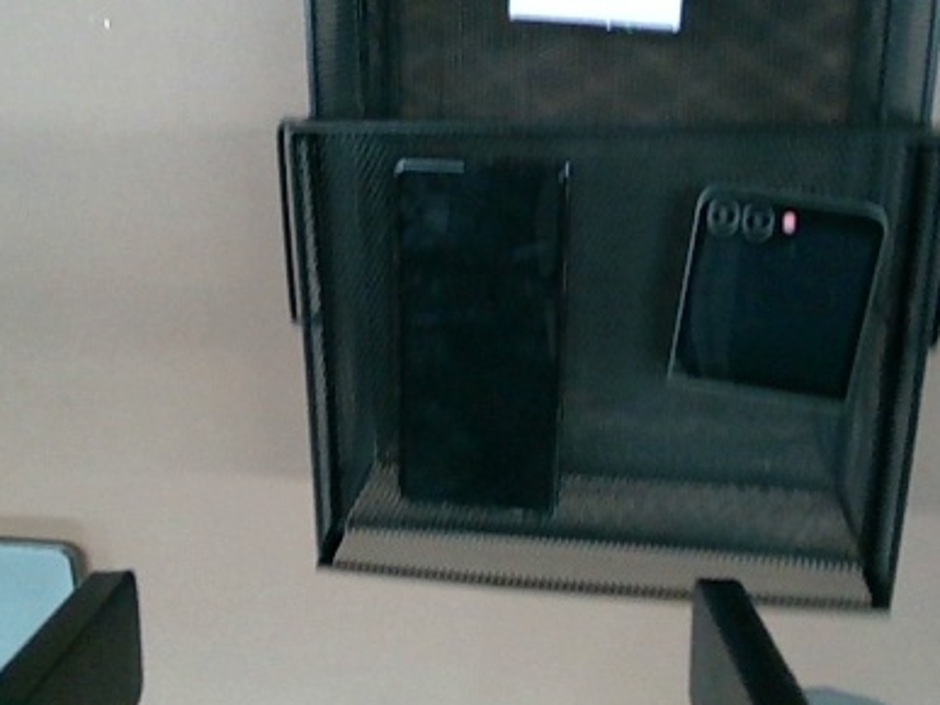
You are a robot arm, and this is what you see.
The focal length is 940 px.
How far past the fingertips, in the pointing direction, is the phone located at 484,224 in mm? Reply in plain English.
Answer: The phone located at 484,224: 230 millimeters.
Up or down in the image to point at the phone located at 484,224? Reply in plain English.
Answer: I'd say up.
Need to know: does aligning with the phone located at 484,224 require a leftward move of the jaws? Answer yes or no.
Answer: No
